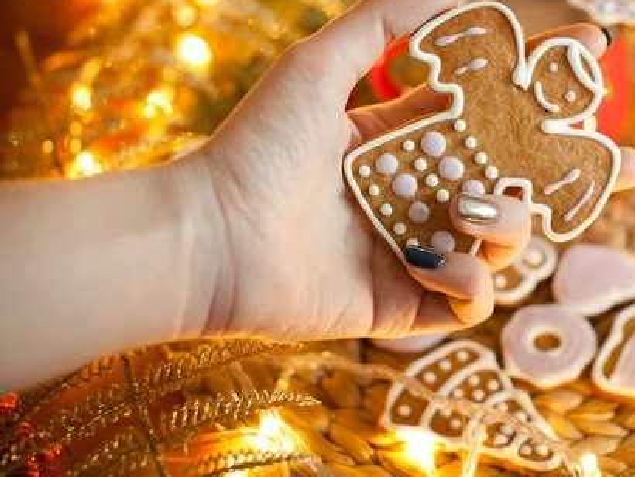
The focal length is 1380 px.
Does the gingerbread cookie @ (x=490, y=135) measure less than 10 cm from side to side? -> Yes
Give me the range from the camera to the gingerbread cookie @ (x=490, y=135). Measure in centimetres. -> 46.0
